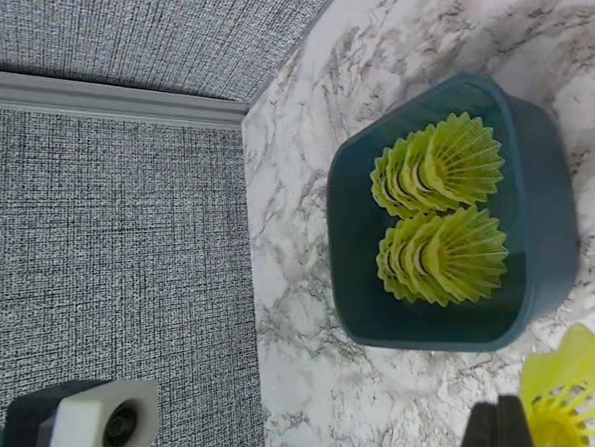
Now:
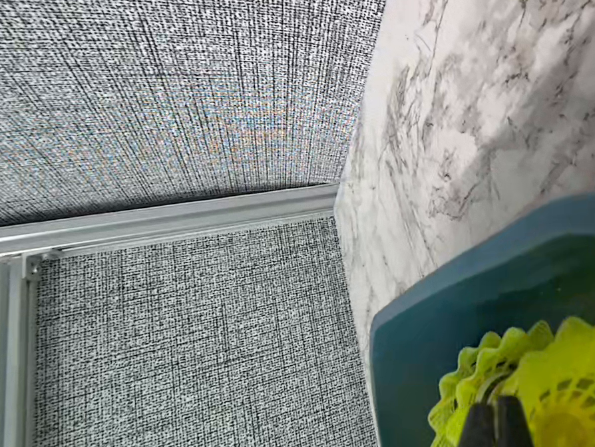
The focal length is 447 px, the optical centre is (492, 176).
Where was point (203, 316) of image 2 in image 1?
[102, 187]
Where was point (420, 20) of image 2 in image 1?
[376, 3]
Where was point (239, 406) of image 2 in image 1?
[128, 268]
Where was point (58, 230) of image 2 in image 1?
out of view
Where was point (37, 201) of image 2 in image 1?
out of view
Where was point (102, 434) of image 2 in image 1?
out of view
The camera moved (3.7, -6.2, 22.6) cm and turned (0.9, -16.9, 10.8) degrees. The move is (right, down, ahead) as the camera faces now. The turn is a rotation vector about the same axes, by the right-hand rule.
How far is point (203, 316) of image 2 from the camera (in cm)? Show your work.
Same point in image 1: (102, 187)
Lens distortion: small, but non-square pixels can throw off triangulation
Estimated depth ≈ 63.9 cm
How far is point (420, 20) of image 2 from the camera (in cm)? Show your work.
Same point in image 1: (376, 3)
Lens distortion: small, but non-square pixels can throw off triangulation
Estimated depth ≈ 29.5 cm
